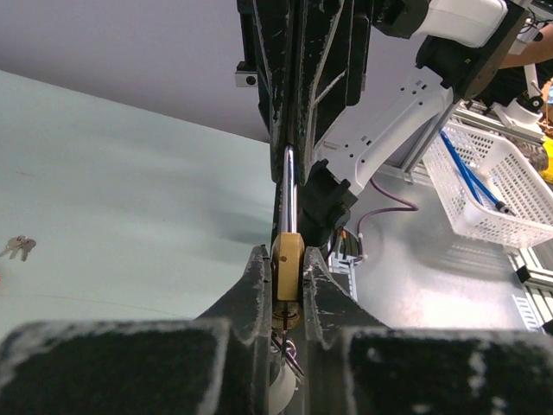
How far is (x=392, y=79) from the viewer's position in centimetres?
74.8

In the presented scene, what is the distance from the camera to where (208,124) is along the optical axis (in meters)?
0.846

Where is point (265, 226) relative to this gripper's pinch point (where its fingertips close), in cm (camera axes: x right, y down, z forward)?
(-2.4, 1.4, 48.6)

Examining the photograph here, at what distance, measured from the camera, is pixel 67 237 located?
525mm

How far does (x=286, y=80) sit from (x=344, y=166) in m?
0.369

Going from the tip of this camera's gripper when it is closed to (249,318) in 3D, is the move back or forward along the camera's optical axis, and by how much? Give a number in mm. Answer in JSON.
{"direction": "back", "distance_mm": 71}

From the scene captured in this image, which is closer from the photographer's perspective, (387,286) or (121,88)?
(387,286)

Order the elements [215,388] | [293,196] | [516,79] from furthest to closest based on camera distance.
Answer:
1. [516,79]
2. [293,196]
3. [215,388]

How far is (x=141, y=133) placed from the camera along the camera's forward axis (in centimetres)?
72.0

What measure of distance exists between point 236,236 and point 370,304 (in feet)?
0.789

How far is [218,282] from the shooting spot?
0.539 m

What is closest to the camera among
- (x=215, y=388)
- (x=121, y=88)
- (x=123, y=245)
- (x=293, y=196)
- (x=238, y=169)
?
(x=215, y=388)

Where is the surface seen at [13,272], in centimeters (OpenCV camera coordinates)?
(-32.4, 8.0, 47.1)

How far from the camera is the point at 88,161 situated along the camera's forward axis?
634mm

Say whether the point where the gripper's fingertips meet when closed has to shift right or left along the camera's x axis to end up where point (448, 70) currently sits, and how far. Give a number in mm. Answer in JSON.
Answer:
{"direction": "right", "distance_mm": 221}

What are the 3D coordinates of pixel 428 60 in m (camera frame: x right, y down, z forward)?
(0.205, -0.200, 0.491)

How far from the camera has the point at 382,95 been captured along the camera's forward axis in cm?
77.3

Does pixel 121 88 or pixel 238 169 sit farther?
pixel 121 88

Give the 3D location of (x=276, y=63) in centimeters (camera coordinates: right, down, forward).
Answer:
(0.0, -6.5, 16.8)

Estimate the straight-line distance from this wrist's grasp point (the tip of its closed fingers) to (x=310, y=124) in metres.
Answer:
0.062

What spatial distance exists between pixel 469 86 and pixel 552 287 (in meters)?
0.513

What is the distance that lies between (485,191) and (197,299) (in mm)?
741

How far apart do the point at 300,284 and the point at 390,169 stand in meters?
0.821

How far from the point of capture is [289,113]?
165 millimetres

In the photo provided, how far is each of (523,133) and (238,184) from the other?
1.038 m

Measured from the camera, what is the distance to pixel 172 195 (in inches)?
24.89

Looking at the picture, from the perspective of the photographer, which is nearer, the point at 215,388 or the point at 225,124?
the point at 215,388
